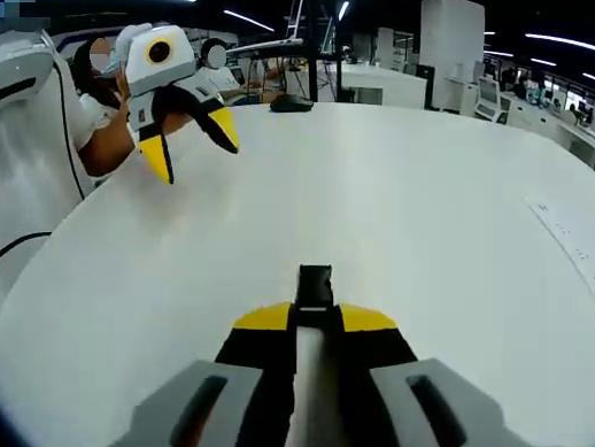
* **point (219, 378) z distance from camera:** 60 mm.
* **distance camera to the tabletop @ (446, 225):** 181 mm.
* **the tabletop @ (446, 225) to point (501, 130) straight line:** 561 mm.
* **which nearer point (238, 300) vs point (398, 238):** Point (238, 300).
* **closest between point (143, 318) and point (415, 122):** Point (143, 318).
